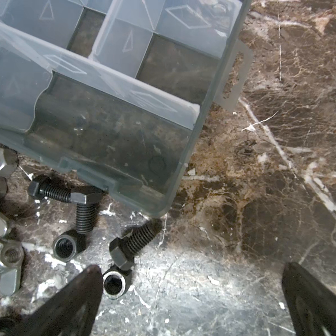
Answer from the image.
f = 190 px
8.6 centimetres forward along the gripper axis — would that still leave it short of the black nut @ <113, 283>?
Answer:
No.
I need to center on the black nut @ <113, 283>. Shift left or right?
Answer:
Left.
